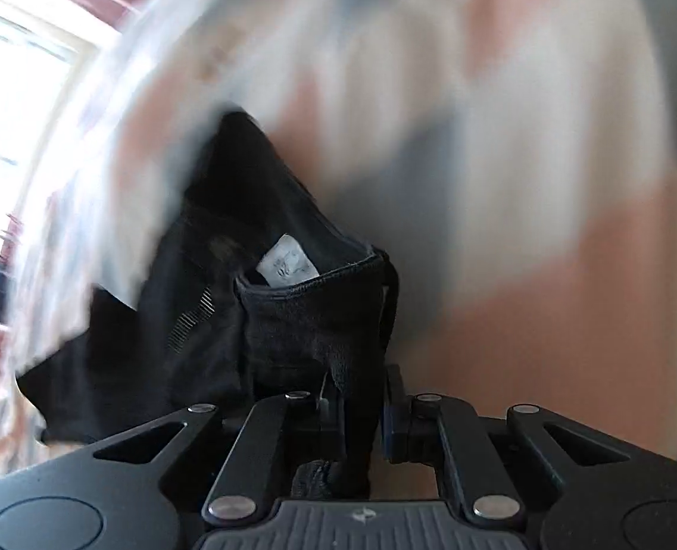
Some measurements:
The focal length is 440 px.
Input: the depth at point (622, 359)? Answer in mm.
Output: 170 millimeters.
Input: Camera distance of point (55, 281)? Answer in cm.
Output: Depth: 82.8 centimeters.
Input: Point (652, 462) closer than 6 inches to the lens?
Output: Yes.
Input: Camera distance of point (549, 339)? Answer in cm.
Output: That's 18.9 centimeters.
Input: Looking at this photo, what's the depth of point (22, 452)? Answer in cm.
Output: It's 86.0 centimeters away.
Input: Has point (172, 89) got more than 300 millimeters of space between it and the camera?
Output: Yes.
